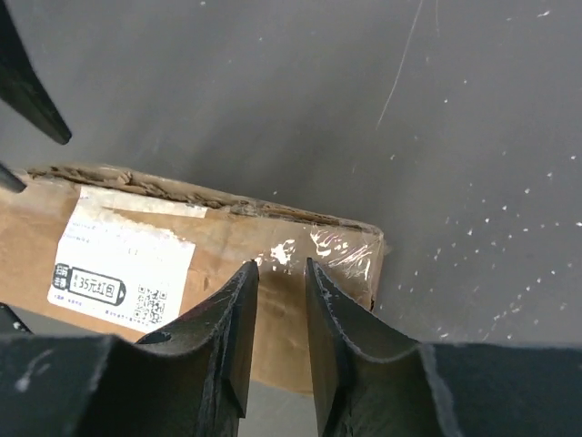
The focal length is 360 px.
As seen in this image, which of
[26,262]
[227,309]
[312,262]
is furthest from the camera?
[26,262]

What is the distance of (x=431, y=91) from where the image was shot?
224 mm

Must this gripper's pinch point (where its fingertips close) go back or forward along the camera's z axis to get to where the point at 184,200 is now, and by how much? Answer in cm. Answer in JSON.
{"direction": "forward", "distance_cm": 2.7}

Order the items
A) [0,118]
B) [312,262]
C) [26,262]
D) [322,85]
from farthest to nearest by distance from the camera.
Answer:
[0,118]
[322,85]
[26,262]
[312,262]

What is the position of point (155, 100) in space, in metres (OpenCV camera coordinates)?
(-0.105, -0.094, 0.276)

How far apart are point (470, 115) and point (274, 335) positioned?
17.5 centimetres

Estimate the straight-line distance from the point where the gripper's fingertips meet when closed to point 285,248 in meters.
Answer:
0.011

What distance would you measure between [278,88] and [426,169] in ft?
0.378

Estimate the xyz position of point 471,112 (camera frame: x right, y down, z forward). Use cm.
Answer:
(11.0, -6.7, 21.6)

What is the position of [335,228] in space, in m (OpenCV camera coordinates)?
(0.019, 0.003, 0.151)

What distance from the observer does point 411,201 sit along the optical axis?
0.216 metres

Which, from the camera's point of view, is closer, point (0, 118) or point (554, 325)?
point (554, 325)

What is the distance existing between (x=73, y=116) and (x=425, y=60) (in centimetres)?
27.7

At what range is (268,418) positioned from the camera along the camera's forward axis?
0.216 meters

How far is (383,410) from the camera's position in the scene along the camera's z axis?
47mm

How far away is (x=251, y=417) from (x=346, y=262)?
13.5 centimetres

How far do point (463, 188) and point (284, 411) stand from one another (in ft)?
0.561

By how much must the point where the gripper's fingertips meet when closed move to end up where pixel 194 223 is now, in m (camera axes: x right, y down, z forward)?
(-0.042, -0.019, 0.018)

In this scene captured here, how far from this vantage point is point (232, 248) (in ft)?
0.524

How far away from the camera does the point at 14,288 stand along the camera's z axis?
0.186 meters

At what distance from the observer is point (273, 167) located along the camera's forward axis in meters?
0.242

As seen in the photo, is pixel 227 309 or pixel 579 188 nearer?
pixel 227 309

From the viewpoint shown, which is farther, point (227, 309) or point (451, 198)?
point (451, 198)

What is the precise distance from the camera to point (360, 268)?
14.6 cm

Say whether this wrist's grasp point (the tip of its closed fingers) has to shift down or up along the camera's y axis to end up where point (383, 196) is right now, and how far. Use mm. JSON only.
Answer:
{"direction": "up", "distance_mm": 36}

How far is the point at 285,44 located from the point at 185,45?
0.268 ft

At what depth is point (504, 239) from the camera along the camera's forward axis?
0.200m
